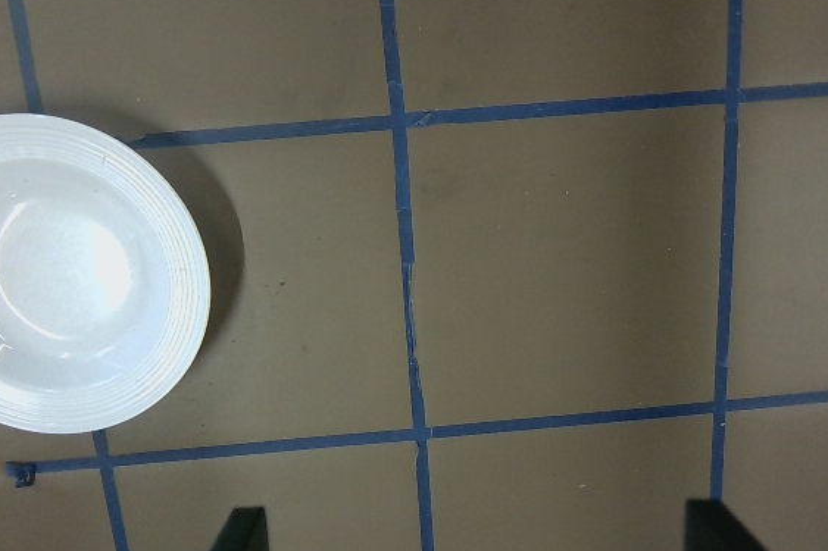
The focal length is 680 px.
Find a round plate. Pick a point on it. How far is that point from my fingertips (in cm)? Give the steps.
Where the fingertips would meet: pixel (470, 517), depth ≈ 16.0 cm
Round plate: pixel (80, 294), depth ≈ 48.7 cm
Forward = object depth - fingertip depth = 48.7 - 16.0 = 32.7 cm
Right of the fingertips ≈ -25.4 cm
Down from the fingertips ≈ -4.1 cm
Straight-line distance = √(forward² + right² + down²) = √(32.7² + (-25.4)² + (-4.1)²) = 41.6 cm
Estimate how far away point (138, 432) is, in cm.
52.3
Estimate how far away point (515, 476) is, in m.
0.546
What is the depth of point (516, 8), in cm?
46.3
